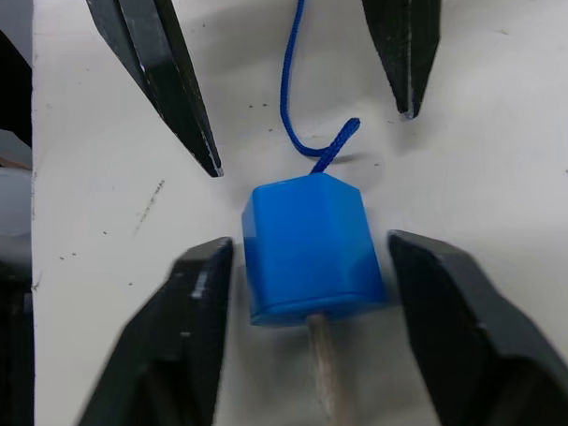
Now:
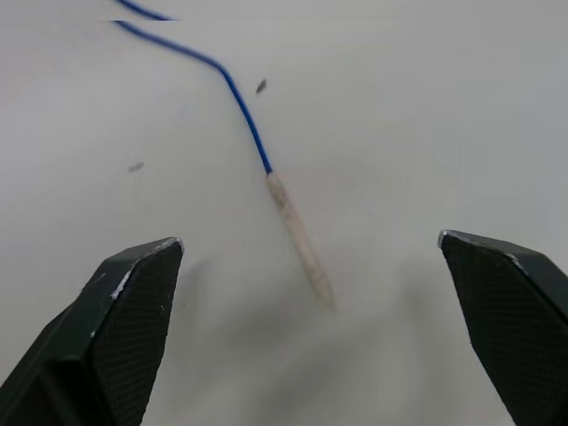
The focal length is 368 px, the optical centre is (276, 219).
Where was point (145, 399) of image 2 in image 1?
on the gripper
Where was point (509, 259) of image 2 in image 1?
on the gripper
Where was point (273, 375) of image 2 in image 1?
out of view
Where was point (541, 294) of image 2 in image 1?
on the gripper
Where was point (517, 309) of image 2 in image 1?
on the gripper
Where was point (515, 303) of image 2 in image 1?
on the gripper
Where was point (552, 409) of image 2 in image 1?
on the gripper
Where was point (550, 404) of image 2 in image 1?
on the gripper
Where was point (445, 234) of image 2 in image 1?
on the gripper
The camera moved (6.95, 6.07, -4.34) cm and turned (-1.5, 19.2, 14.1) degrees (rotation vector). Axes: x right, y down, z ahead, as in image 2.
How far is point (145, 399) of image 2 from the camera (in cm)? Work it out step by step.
Match in image 1: it moves with the camera, so can't triangulate
Depth by eye ≈ 7.7 cm
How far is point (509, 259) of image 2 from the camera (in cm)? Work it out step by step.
Match in image 1: it moves with the camera, so can't triangulate
Depth by eye ≈ 7.2 cm
